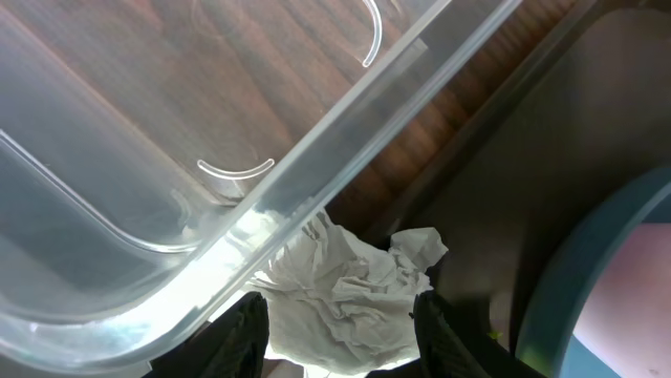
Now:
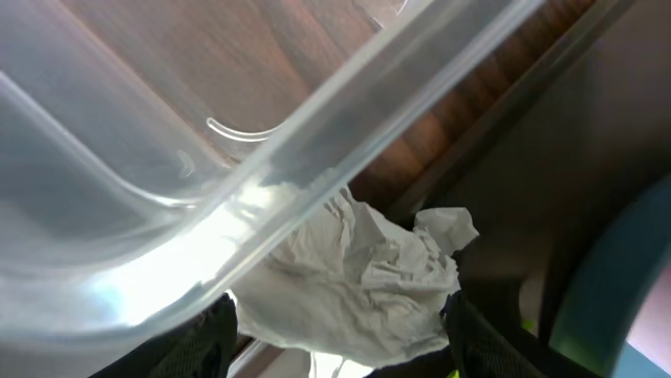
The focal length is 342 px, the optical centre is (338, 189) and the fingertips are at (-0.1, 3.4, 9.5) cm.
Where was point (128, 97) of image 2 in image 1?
[126, 144]
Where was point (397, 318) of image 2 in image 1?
[365, 328]
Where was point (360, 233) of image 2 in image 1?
[334, 252]
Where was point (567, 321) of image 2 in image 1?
[529, 331]
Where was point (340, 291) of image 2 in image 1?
[316, 306]
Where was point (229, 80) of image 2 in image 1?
[216, 125]
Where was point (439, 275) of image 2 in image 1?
[411, 289]
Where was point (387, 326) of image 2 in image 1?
[355, 335]
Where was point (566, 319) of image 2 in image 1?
[528, 329]
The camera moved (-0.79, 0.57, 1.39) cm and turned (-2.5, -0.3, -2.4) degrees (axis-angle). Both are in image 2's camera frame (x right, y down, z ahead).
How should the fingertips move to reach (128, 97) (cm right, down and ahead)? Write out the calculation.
In image 1: (126, 144)
Lens distortion: small
With the camera's turn undone = (126, 144) rotated by (2.5, 0.3, 2.4) degrees = (129, 120)
Parallax in y = 120 − 97 = 23 px
Pixels from centre = 120 − 189 = -69 px
Depth = (focal length × move down − pixels from centre × move ahead) ÷ parallax = (342 × 0.57 − (-69) × 1.39) ÷ 23 = (194.94 − (-95.91)) ÷ 23 = 290.85 ÷ 23 = 12.6 cm
Right of the camera = (x − centre x) × depth ÷ focal length = (128 − 338) × 12.6 ÷ 342 = -7.7 cm
Down from the camera = (y − centre y) × depth ÷ focal length = (97 − 189) × 12.6 ÷ 342 = -3.4 cm
Offset = (right, down, depth) − fingertips = (-7.7, -3.4, 12.6) − (-0.1, 3.4, 9.5) = (-7.6, -6.8, 3.1) cm
Between the fingers? no
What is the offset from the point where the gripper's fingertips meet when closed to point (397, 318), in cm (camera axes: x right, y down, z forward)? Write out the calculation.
In image 1: (365, 328)
Lens distortion: small
With the camera's turn undone = (365, 328) rotated by (2.5, 0.3, 2.4) degrees = (361, 312)
Parallax in x = 361 − 397 = -36 px
Pixels from centre = 361 − 338 = 23 px
Depth = (focal length × move right − pixels from centre × move ahead) ÷ parallax = (342 × (-0.79) − 23 × 1.39) ÷ (-36) = (-270.18 − 31.97) ÷ (-36) = -302.15 ÷ (-36) = 8.4 cm
Right of the camera = (x − centre x) × depth ÷ focal length = (397 − 338) × 8.4 ÷ 342 = 1.4 cm
Down from the camera = (y − centre y) × depth ÷ focal length = (318 − 189) × 8.4 ÷ 342 = 3.2 cm
Offset = (right, down, depth) − fingertips = (1.4, 3.2, 8.4) − (-0.1, 3.4, 9.5) = (1.5, -0.2, -1.1) cm
Between the fingers? yes
